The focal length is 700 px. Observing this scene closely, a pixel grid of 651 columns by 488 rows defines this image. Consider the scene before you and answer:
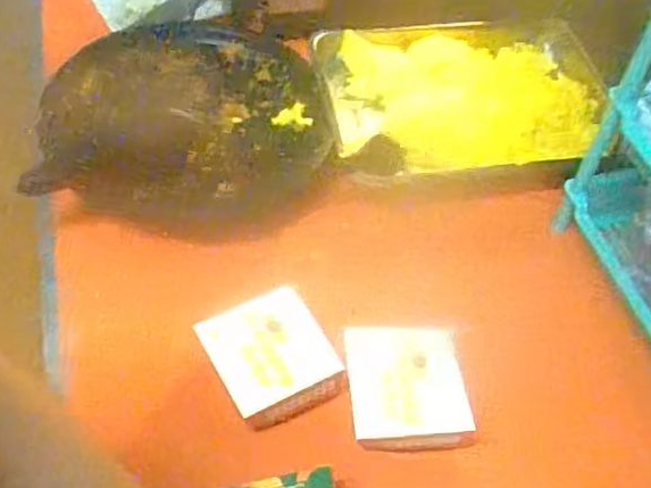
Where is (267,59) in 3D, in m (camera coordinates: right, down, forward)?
(-0.077, -0.244, 0.924)

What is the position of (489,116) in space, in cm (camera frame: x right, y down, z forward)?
(21.3, -16.6, 91.6)

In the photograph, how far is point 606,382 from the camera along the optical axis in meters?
0.762

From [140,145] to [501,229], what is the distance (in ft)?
1.451

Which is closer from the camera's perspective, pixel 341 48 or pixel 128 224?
pixel 128 224

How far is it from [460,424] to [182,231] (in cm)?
38.2

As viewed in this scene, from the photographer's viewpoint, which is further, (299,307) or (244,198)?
(244,198)

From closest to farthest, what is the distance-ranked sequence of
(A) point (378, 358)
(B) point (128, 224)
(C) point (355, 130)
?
(A) point (378, 358)
(B) point (128, 224)
(C) point (355, 130)

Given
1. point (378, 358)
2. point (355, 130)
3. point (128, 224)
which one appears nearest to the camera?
point (378, 358)

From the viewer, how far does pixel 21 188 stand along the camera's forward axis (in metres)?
0.794

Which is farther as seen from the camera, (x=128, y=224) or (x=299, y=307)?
(x=128, y=224)

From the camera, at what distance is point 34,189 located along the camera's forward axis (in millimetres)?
794

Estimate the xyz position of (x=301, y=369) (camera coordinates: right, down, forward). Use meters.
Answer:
(-0.022, 0.117, 0.651)

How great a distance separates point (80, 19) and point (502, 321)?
82.1cm

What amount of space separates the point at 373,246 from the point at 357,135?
0.524ft

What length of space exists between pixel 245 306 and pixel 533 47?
0.586 metres

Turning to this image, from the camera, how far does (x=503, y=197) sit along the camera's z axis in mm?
832

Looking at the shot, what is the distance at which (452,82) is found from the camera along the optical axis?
941mm

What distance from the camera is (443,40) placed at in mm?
962

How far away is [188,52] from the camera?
0.933m

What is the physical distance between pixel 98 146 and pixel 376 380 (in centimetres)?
44.8

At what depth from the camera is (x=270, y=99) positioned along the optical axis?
88.9cm

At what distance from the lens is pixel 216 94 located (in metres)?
0.899
